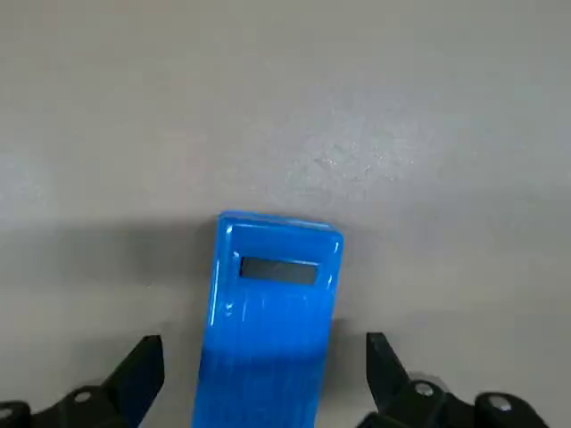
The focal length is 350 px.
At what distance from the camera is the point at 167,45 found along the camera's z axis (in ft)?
0.540

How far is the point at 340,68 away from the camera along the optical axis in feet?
0.552

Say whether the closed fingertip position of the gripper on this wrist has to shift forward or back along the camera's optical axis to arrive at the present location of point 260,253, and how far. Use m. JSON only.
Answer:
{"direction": "back", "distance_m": 0.019}

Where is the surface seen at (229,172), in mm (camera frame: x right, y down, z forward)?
(-28, -21, 168)

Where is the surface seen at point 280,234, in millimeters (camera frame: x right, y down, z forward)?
(-2, 8, 137)

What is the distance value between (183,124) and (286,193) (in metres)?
0.060

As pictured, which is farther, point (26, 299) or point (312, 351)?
point (26, 299)

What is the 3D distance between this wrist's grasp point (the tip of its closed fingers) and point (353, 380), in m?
0.055

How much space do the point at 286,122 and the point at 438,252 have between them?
0.100 metres

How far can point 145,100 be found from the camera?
16.5 centimetres

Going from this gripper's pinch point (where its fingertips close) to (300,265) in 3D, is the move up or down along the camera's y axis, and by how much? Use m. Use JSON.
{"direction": "up", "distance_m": 0.035}

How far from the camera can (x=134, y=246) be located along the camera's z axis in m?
0.168

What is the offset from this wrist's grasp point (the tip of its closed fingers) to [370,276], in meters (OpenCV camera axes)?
(0.051, -0.024, 0.017)

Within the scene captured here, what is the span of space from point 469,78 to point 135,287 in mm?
196

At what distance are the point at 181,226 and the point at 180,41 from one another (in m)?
0.089

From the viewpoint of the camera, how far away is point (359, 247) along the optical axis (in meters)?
0.172

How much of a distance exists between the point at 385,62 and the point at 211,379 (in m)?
0.164

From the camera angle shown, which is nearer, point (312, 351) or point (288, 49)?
point (312, 351)

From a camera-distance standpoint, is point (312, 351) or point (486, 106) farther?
point (486, 106)

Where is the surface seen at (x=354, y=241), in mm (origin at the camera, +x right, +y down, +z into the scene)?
(34, 13, 172)

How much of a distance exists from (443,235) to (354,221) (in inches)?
1.82

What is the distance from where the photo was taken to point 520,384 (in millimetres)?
178

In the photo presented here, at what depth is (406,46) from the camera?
169 mm

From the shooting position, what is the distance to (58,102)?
16.4 cm

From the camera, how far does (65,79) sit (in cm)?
16.4
